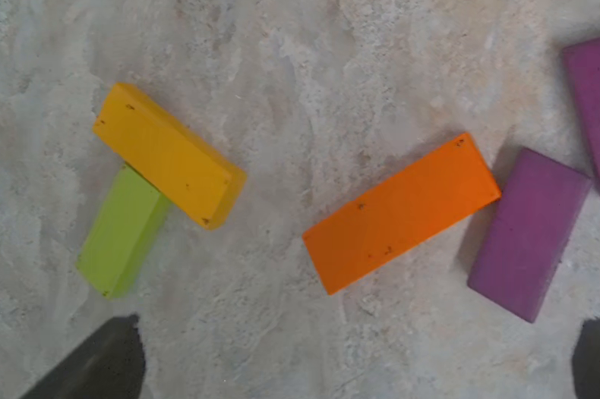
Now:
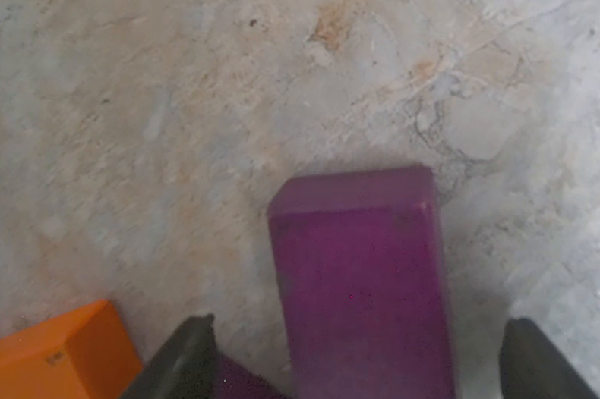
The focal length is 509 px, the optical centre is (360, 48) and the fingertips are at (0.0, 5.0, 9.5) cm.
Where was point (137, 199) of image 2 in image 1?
[482, 79]
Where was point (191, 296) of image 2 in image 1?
[512, 123]
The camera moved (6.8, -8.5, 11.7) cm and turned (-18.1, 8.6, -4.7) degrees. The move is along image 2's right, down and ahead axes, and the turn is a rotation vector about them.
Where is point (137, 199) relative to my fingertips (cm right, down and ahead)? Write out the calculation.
In image 1: (482, 79)
Lens distortion: small
With the camera's turn undone = (482, 79) rotated by (18.1, -8.6, 4.7) degrees = (409, -77)
Shift in y = -77 − 199 = -276 px
Pixels from centre = -77 − 48 = -125 px
Depth = (focal length × move down − pixels from centre × move ahead) ÷ shift = (509 × (-8.5) − (-125) × 11.7) ÷ (-276) = (-4326.5 − (-1462.5)) ÷ (-276) = -2864 ÷ (-276) = 10.4 cm
Right of the camera ≈ -4.5 cm
Down from the camera ≈ 2.9 cm
From the fingertips = (right, down, depth) − fingertips = (-4.5, 2.9, 10.4) − (0.0, 5.0, 9.5) = (-4.5, -2.1, 0.9) cm
Between the fingers? no
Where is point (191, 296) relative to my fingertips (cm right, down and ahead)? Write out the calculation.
In image 1: (512, 123)
Lens distortion: small
With the camera's turn undone = (512, 123) rotated by (18.1, -8.6, 4.7) degrees = (432, -30)
Shift in y = -30 − 296 = -326 px
Pixels from centre = -30 − 48 = -78 px
Depth = (focal length × move down − pixels from centre × move ahead) ÷ shift = (509 × (-8.5) − (-78) × 11.7) ÷ (-326) = (-4326.5 − (-912.6)) ÷ (-326) = -3413.9 ÷ (-326) = 10.5 cm
Right of the camera ≈ -3.5 cm
Down from the camera ≈ 4.8 cm
From the fingertips = (right, down, depth) − fingertips = (-3.5, 4.8, 10.5) − (0.0, 5.0, 9.5) = (-3.5, -0.2, 1.0) cm
Between the fingers? maybe
